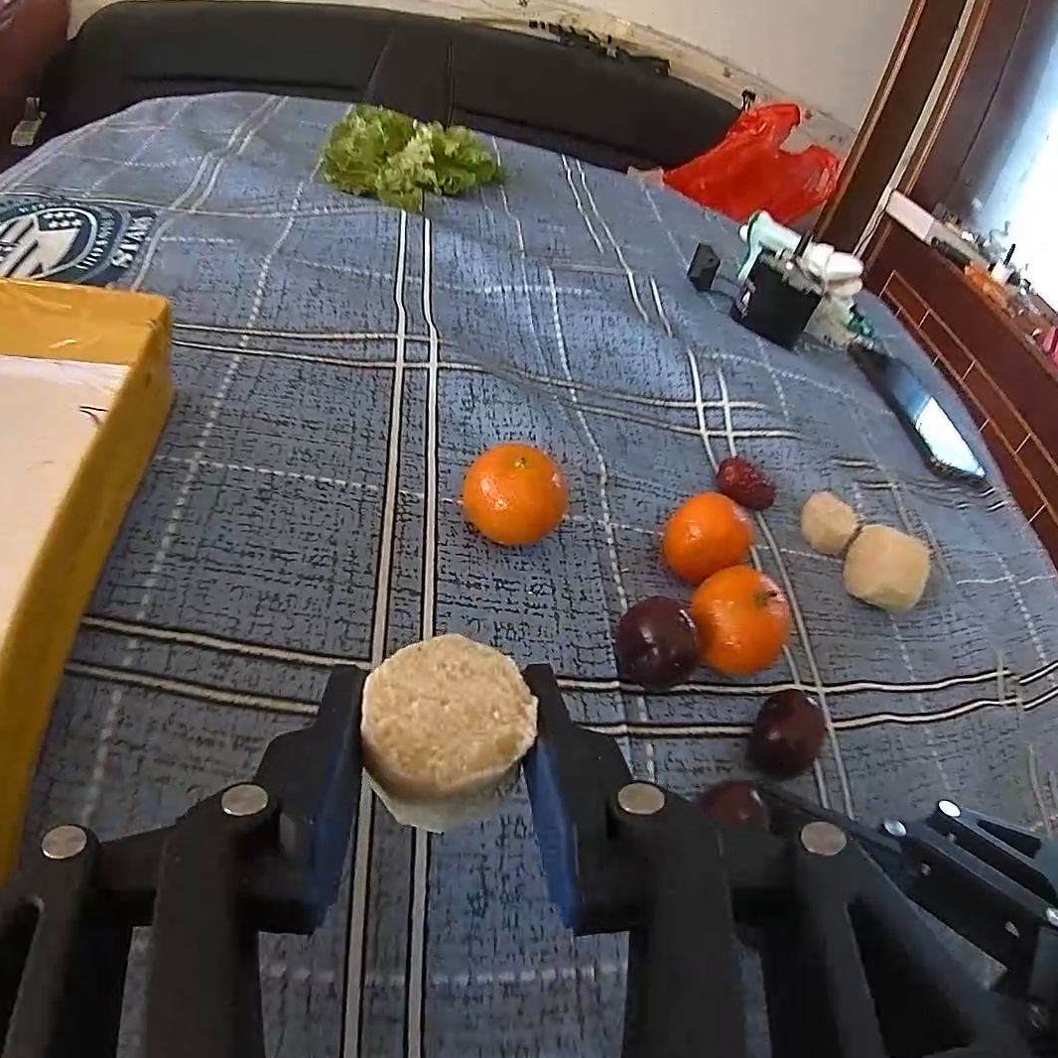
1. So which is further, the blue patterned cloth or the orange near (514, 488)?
The blue patterned cloth.
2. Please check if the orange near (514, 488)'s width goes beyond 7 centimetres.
No.
